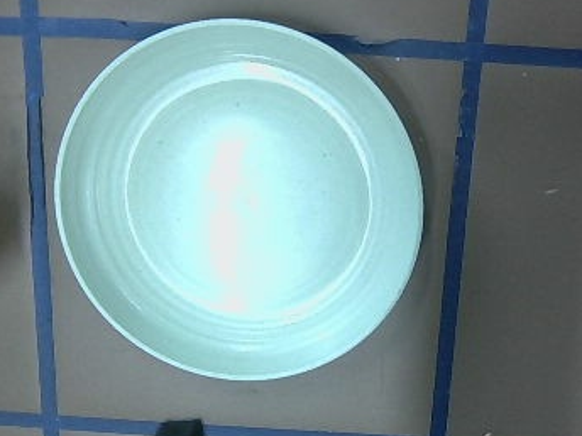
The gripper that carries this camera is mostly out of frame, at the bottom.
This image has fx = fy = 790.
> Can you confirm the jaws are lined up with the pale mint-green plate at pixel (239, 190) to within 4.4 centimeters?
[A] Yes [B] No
B
